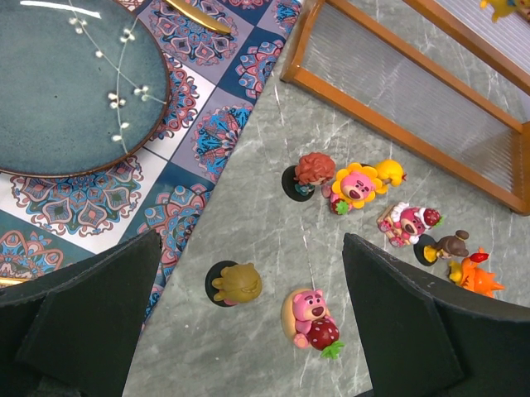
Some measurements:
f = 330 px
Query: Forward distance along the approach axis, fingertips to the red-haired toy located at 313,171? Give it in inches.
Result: 6.7 inches.
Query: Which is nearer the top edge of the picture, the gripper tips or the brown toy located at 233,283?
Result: The gripper tips.
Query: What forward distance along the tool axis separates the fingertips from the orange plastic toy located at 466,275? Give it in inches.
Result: 4.9 inches.
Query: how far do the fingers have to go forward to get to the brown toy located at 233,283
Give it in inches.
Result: 1.8 inches.
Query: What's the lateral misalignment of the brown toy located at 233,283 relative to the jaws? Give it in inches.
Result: 0.9 inches left.
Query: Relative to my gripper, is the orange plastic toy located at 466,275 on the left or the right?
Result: Right.
